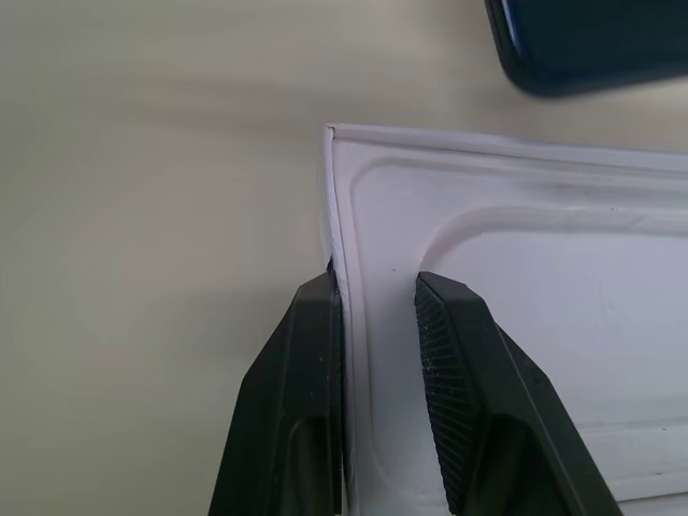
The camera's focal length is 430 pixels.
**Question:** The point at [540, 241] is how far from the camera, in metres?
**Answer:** Looking through the camera, the point at [540, 241] is about 0.113 m away.

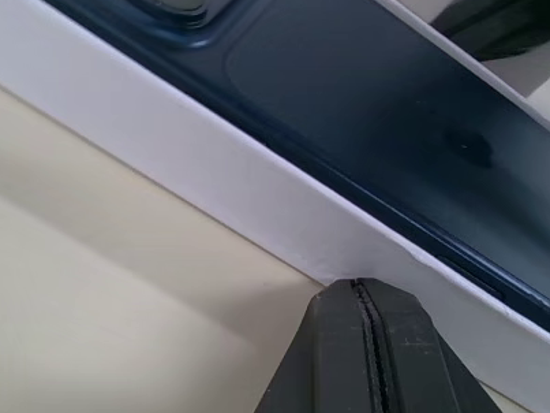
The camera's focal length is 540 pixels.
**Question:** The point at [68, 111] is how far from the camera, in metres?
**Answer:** Looking through the camera, the point at [68, 111] is about 0.099 m away.

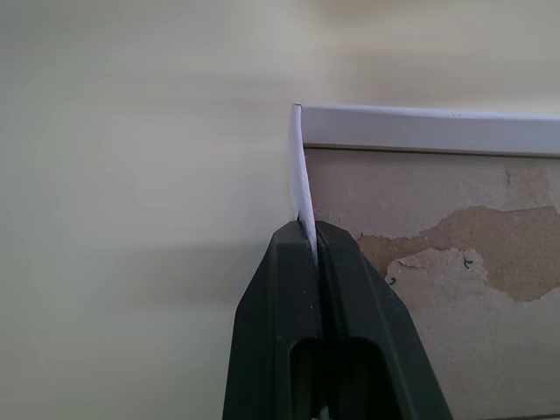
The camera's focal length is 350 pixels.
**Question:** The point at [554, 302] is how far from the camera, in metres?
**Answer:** Looking through the camera, the point at [554, 302] is about 0.107 m away.

